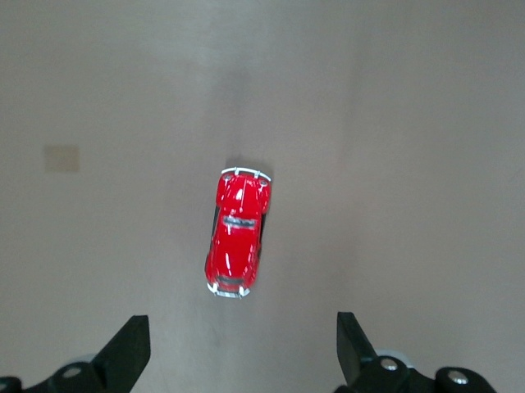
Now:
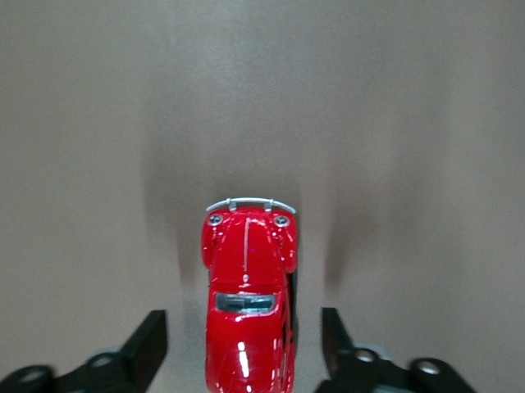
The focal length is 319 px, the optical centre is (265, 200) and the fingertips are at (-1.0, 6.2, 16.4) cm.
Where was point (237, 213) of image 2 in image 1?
[239, 176]
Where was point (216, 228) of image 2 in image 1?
[227, 183]
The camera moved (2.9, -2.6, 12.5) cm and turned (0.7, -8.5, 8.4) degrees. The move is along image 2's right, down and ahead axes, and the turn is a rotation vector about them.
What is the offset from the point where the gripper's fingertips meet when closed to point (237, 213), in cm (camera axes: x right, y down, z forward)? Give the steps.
In image 1: (239, 176)
Lens distortion: small
Corrected for the turn = (239, 176) rotated by (-0.7, 8.5, -8.4) degrees = (283, 181)
Shift in x = 283 - 237 = 46 px
Pixels from centre = 283 - 265 = 18 px
Depth = (focal length * move right - pixels from centre * move ahead) / shift = (319 * 2.9 - 18 * 12.5) / 46 = (925.1 - 225) / 46 = 700.1 / 46 = 15.2 cm
Right of the camera = (x - centre x) * depth / focal length = (237 - 265) * 15.2 / 319 = -1.3 cm
Down from the camera = (y - centre y) * depth / focal length = (213 - 200) * 15.2 / 319 = 0.6 cm
Offset = (right, down, depth) - fingertips = (-1.3, 0.6, 15.2) - (-1.0, 6.2, 16.4) = (-0.3, -5.6, -1.2) cm
Between the fingers? no
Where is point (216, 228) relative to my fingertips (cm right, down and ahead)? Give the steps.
In image 1: (227, 183)
Lens distortion: small
Corrected for the turn = (227, 183) rotated by (-0.7, 8.5, -8.4) degrees = (273, 189)
Shift in x = 273 - 216 = 57 px
Pixels from centre = 273 - 265 = 8 px
Depth = (focal length * move right - pixels from centre * move ahead) / shift = (319 * 2.9 - 8 * 12.5) / 57 = (925.1 - 100) / 57 = 825.1 / 57 = 14.5 cm
Right of the camera = (x - centre x) * depth / focal length = (216 - 265) * 14.5 / 319 = -2.2 cm
Down from the camera = (y - centre y) * depth / focal length = (228 - 200) * 14.5 / 319 = 1.3 cm
Offset = (right, down, depth) - fingertips = (-2.2, 1.3, 14.5) - (-1.0, 6.2, 16.4) = (-1.2, -4.9, -1.9) cm
Between the fingers? no
